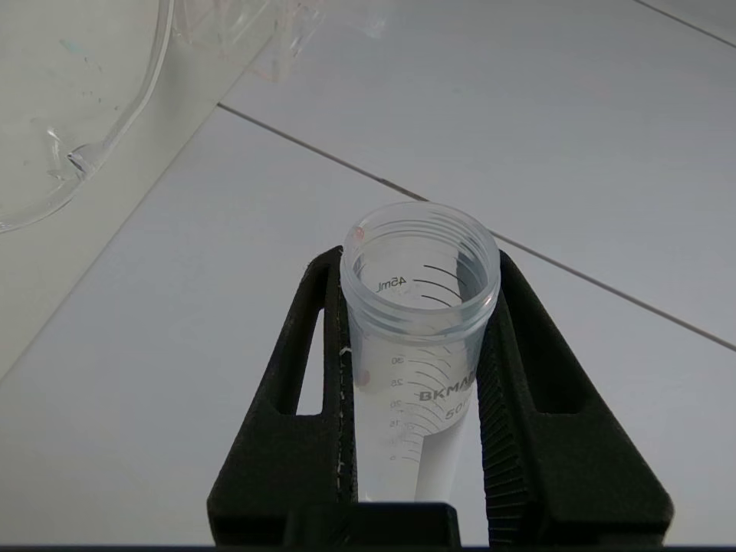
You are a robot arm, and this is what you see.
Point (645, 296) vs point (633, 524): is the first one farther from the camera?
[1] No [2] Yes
2
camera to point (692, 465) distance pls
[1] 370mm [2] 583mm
1
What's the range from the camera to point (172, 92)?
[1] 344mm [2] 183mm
1
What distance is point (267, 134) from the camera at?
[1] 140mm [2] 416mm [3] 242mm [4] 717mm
2
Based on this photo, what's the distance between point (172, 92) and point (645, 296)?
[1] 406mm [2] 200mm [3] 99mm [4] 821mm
1
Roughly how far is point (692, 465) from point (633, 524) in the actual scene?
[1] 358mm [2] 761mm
1
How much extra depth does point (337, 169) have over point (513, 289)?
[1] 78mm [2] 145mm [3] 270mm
3
